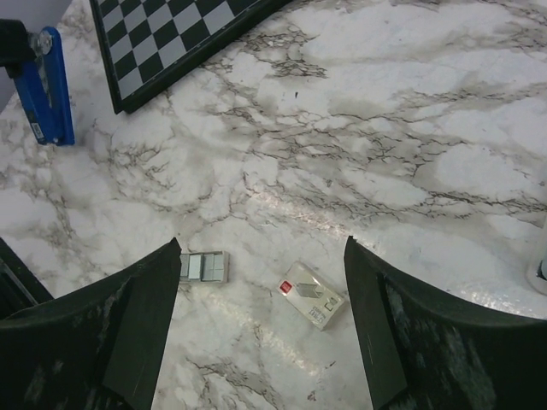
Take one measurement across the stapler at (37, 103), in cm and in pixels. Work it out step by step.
Actual span ≈ 13.4 cm
Edge pixels: (27, 31), (43, 144)
Apparent span = √((43 - 27)² + (144 - 31)²) = 114 px
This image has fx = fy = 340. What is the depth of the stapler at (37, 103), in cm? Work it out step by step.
Depth = focal length · actual span / apparent span = 340 · 13.4 / 114 = 40.0 cm
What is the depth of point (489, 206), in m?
0.260
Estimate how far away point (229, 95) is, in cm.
39.5
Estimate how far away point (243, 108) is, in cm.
38.2
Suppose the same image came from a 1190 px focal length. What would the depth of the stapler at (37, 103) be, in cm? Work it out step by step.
Depth = focal length · actual span / apparent span = 1190 · 13.4 / 114 = 139.9 cm
